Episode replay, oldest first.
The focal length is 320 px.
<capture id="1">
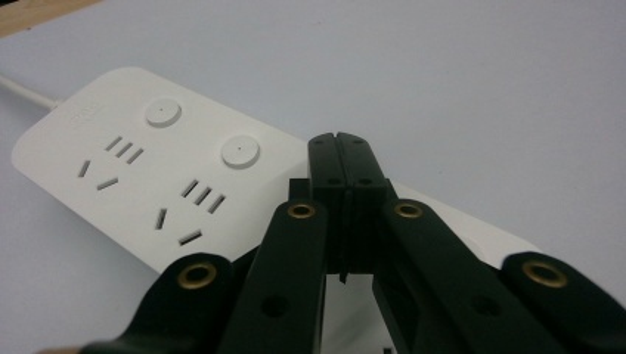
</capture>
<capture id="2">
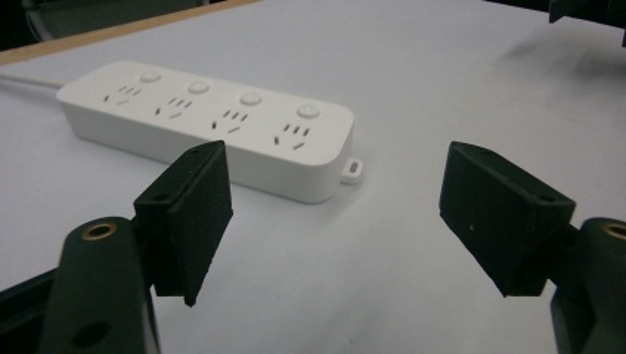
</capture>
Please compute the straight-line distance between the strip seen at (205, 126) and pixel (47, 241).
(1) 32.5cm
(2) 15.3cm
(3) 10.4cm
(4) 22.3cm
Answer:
(3) 10.4cm
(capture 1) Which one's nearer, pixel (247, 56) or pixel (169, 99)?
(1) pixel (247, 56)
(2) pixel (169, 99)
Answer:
(2) pixel (169, 99)
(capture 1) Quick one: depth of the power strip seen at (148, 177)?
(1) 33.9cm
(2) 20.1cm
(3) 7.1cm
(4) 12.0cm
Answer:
(4) 12.0cm
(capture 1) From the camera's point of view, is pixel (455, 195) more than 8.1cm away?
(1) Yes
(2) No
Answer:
(1) Yes
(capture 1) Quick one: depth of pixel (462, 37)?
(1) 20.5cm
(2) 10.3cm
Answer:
(1) 20.5cm
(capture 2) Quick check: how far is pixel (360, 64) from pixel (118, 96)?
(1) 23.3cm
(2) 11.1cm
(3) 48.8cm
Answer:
(1) 23.3cm
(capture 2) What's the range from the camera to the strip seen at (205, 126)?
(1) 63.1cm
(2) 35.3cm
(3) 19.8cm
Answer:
(3) 19.8cm
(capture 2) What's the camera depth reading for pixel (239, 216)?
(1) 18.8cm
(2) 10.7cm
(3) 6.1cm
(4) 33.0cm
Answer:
(1) 18.8cm
